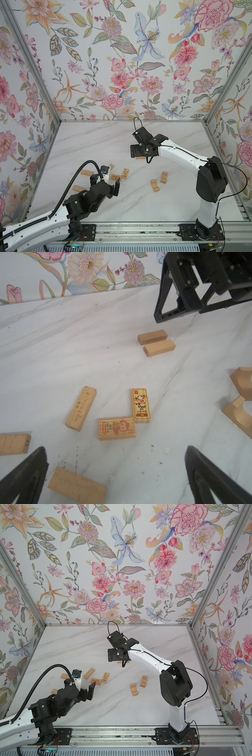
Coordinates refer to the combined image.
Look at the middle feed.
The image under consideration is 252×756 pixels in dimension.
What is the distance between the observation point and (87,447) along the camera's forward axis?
0.228 meters

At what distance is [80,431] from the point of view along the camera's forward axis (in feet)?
0.795

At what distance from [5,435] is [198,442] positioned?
0.313m

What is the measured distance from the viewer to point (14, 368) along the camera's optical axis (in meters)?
0.299

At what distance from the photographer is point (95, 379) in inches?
11.88

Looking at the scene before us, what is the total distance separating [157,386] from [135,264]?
0.500 m

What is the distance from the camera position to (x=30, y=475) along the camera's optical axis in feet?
0.248

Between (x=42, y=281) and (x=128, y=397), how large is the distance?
49.7 cm

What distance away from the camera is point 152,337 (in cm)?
36.9

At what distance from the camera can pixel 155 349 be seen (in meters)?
0.345

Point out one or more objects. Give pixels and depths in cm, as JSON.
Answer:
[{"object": "printed Monkey block", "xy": [117, 427], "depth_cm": 23.6}, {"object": "Ox block", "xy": [142, 406], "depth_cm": 26.2}, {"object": "plain bar", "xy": [77, 487], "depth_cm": 18.9}]

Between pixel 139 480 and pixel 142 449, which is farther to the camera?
pixel 142 449

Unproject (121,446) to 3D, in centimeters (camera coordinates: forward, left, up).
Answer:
(23.5, 0.8, -10.4)

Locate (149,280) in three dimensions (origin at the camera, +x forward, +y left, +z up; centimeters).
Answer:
(61.5, -10.2, 39.8)

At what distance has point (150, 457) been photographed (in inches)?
9.03

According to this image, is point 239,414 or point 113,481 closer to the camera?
point 113,481

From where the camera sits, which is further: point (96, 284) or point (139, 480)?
point (96, 284)

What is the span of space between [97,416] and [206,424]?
0.198 metres
